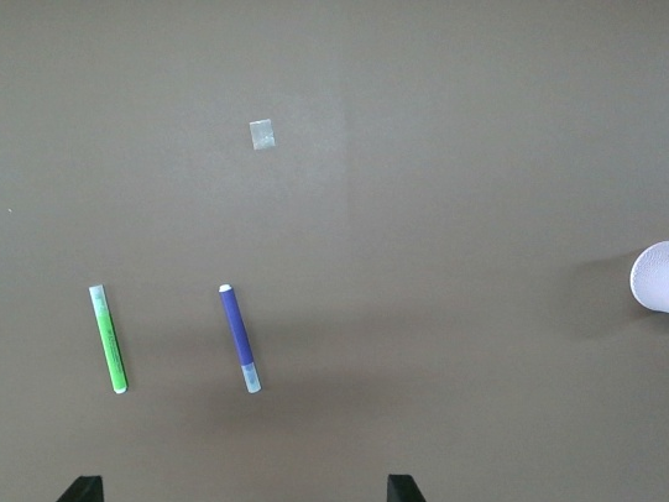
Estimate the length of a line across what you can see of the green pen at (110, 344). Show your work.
Actual size ≈ 13.1 cm
Edge pixels: (95, 285), (122, 392)
Apparent size = sqrt((122 - 95)^2 + (392 - 285)^2) = 110 px
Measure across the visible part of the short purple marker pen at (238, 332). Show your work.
Actual size ≈ 13.3 cm
Edge pixels: (224, 284), (255, 391)
Apparent size = sqrt((255 - 224)^2 + (391 - 284)^2) = 111 px
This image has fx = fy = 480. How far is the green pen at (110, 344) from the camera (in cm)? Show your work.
Distance from the camera = focal length * actual size / apparent size = 480 * 13.1 / 110 = 57.2 cm
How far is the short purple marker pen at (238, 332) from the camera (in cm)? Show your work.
Distance from the camera = focal length * actual size / apparent size = 480 * 13.3 / 111 = 57.5 cm
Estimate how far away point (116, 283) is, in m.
0.559
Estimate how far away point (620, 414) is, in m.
0.573
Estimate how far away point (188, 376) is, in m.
0.576
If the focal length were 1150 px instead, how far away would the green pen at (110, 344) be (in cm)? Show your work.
Distance from the camera = focal length * actual size / apparent size = 1150 * 13.1 / 110 = 137.0 cm
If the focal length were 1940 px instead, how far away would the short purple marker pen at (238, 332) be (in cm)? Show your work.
Distance from the camera = focal length * actual size / apparent size = 1940 * 13.3 / 111 = 232.5 cm
